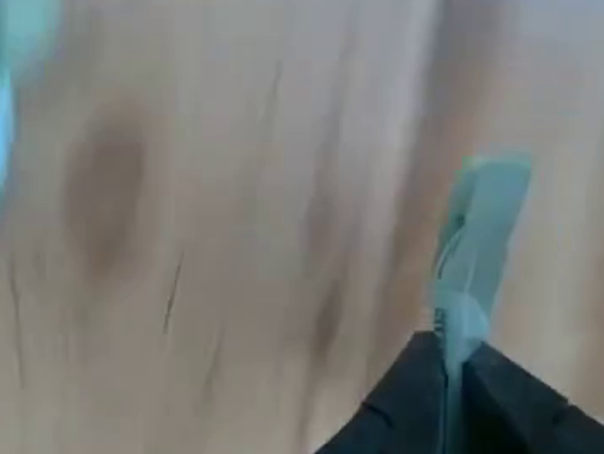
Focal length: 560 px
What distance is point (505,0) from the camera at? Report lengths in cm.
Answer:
11.5cm
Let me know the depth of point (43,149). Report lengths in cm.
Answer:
13.3cm
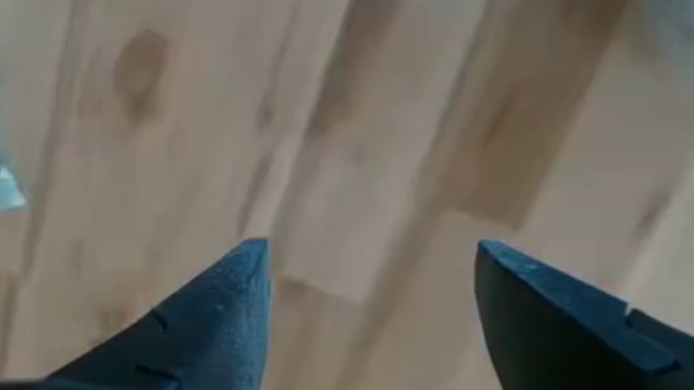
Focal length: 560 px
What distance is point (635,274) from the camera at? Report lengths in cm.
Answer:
21.9cm
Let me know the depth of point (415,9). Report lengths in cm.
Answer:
19.4cm
